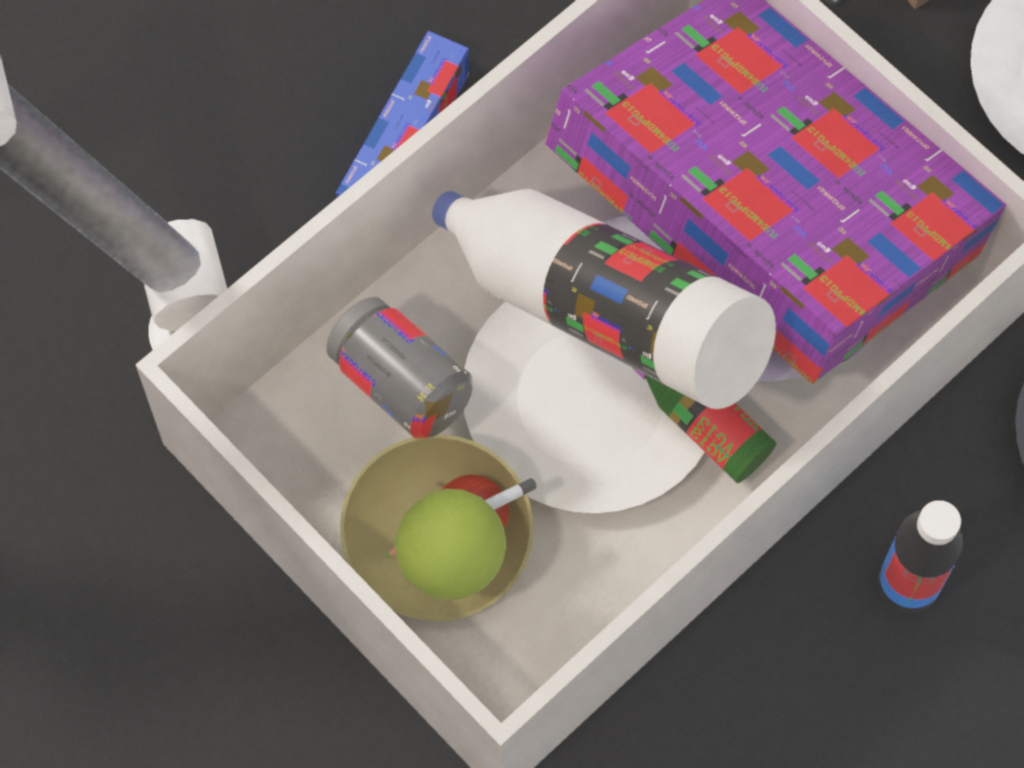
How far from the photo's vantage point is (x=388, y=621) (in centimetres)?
183.3

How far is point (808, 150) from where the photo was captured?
1980 mm

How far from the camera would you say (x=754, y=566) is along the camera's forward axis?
2.03m

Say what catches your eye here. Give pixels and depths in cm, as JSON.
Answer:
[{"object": "bottle", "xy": [716, 430], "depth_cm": 200.0}]

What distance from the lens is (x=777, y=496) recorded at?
189.1cm

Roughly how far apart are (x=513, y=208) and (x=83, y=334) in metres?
0.40

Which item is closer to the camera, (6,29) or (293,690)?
(293,690)

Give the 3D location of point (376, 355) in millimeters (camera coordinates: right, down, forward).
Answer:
(-103, -22, 1934)

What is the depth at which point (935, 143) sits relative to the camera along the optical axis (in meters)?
2.01

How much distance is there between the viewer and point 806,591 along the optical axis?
202.0 cm

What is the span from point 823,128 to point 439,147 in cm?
30.3

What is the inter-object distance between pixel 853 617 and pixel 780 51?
456 mm

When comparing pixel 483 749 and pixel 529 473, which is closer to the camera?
pixel 483 749

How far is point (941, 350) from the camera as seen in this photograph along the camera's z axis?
1954 millimetres

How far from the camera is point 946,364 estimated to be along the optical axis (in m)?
2.02

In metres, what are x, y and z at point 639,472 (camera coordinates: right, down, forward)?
(0.103, 0.071, 2.043)

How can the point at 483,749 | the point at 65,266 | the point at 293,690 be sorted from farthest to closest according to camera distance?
the point at 65,266 > the point at 293,690 > the point at 483,749

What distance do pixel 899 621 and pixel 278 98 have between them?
2.262 feet
